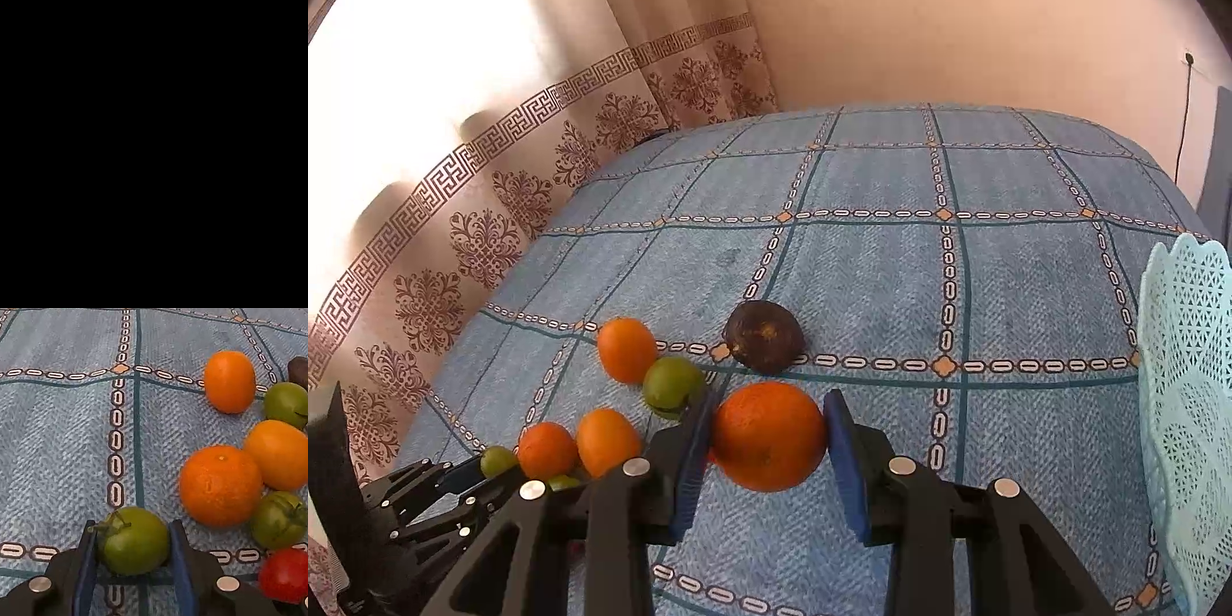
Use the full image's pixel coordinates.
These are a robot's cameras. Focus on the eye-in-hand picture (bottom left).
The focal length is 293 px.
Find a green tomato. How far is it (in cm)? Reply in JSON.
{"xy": [131, 540], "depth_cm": 10.3}
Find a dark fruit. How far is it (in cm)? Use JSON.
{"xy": [306, 378], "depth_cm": 19.5}
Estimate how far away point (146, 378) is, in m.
0.20
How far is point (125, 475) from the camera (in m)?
0.15
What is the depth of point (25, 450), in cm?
15.6
